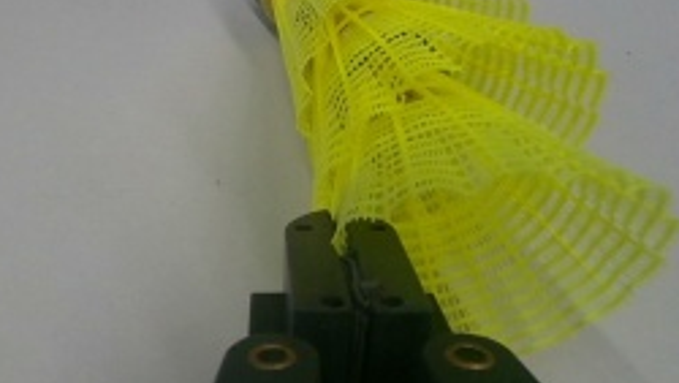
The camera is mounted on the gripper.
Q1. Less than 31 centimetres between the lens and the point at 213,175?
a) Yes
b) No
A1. a

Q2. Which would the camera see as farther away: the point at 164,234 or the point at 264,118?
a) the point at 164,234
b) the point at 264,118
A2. b

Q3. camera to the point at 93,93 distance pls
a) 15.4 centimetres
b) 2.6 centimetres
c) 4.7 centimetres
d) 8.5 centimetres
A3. a

